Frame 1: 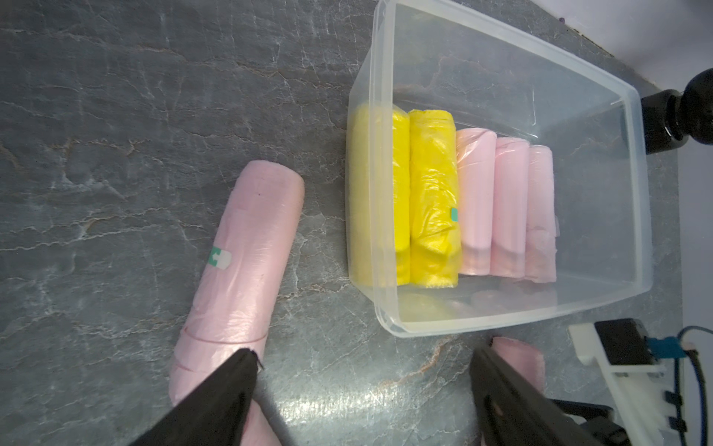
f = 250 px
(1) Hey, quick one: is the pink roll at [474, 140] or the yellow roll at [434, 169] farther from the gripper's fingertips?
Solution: the pink roll
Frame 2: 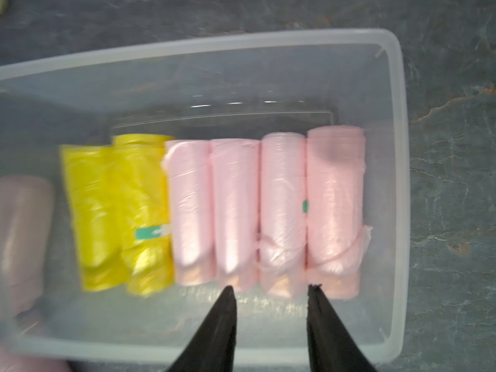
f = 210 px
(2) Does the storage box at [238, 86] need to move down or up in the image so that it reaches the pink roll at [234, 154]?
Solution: down
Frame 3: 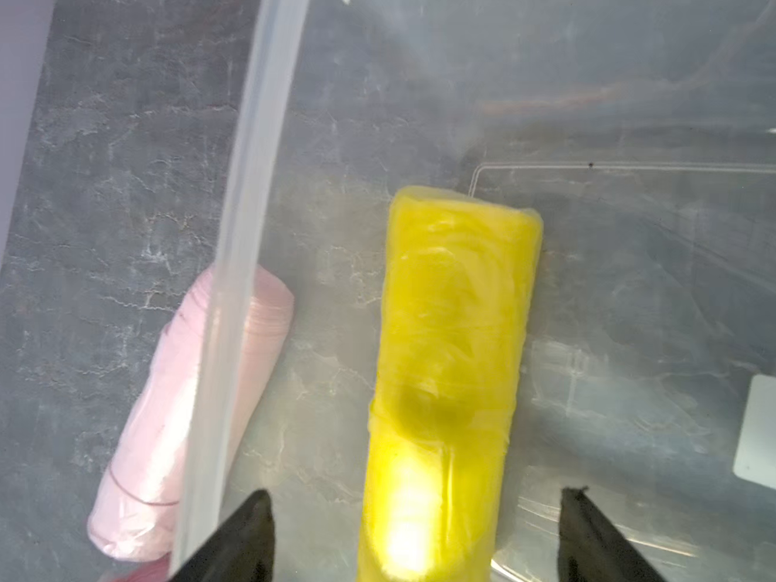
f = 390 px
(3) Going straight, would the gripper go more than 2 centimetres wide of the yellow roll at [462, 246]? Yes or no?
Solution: yes
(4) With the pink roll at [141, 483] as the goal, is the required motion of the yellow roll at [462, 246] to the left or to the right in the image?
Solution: left
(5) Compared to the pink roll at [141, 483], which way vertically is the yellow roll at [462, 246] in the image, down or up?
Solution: up
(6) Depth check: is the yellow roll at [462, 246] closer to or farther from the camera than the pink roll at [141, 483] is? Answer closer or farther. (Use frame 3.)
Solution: closer
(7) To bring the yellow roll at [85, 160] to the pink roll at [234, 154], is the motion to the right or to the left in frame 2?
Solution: right
